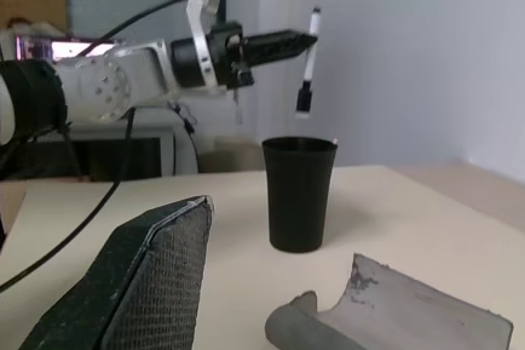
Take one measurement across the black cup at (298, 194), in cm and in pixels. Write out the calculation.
Actual size ≈ 6.2 cm
Endpoints: (267, 194), (327, 194)
Size in the image = 327 − 267 = 60 px
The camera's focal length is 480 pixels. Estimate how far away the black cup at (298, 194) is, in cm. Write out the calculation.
Distance = focal length × actual size / size in the image = 480 × 6.2 / 60 = 49.6 cm
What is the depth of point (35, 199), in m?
0.623
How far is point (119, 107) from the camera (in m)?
0.434
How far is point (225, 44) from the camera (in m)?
0.466
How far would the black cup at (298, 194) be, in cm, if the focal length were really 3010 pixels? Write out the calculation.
Distance = focal length × actual size / size in the image = 3010 × 6.2 / 60 = 311.0 cm
